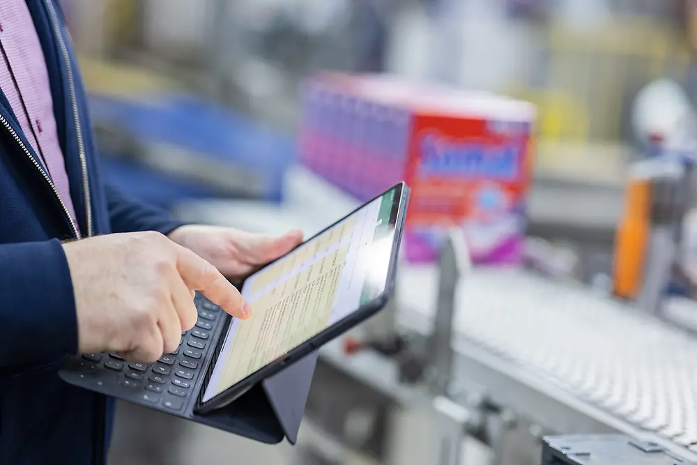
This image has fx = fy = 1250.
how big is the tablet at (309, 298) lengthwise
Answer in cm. 26.0cm
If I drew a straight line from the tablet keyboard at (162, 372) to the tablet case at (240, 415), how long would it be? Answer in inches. 3.5in
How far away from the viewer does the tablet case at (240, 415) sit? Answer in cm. 109.8cm
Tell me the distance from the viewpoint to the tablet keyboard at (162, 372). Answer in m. 1.133m
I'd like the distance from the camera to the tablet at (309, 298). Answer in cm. 109.7cm
